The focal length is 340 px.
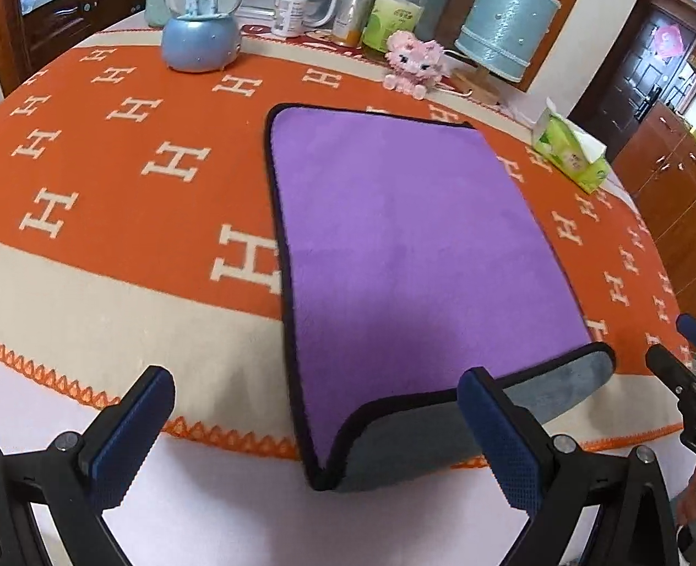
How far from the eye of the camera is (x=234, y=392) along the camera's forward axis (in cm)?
17.1

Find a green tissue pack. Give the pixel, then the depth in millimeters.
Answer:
(571, 154), 422 millimeters

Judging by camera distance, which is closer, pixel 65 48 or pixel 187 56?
pixel 187 56

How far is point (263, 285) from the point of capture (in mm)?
209

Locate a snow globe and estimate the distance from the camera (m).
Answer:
(203,30), 0.277 m

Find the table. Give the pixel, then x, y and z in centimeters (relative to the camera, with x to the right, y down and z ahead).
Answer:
[39,259], at (-21.4, -1.5, 16.3)

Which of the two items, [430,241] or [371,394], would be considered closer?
[371,394]

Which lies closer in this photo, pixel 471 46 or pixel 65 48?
pixel 471 46

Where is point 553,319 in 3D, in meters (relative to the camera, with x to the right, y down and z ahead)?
(0.188, 0.034, 0.267)

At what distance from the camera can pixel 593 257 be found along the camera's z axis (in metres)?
0.358

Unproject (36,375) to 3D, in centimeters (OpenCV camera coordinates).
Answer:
(-18.1, 5.7, 13.0)

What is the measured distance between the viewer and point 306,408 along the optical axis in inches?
6.83

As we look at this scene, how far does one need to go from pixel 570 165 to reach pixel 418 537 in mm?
539

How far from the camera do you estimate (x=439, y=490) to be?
0.173 m

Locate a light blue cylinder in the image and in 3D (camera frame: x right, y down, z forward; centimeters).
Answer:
[507, 30], at (26.7, -38.9, 37.9)

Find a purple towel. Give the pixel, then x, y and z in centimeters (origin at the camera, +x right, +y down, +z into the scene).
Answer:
[403,237], at (4.3, -3.5, 25.8)

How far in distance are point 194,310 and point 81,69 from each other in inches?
16.49

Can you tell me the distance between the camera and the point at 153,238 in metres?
0.201

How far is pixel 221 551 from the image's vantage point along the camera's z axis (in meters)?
0.124

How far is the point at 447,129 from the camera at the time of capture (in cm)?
37.6

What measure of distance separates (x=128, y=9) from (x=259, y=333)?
1.968m

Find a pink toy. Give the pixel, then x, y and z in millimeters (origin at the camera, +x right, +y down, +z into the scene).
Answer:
[411, 60], at (93, -295, 380)

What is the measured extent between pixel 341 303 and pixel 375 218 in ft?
0.268
